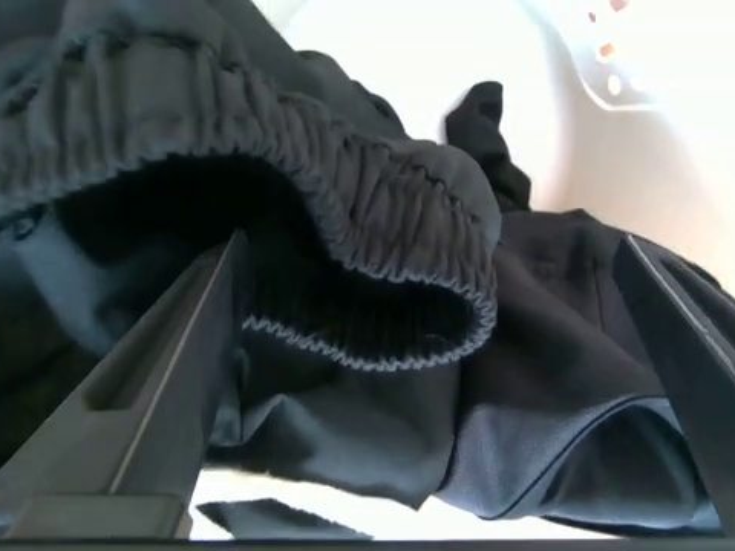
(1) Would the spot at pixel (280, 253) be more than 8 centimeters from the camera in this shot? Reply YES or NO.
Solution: YES
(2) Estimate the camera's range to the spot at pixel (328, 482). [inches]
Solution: 7.8 inches
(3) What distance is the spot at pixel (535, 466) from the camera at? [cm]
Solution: 17.8 centimeters
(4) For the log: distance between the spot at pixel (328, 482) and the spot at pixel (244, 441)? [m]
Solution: 0.039 meters
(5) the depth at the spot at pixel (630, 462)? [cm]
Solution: 19.6 centimeters
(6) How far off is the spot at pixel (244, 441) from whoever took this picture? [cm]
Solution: 18.7 centimeters
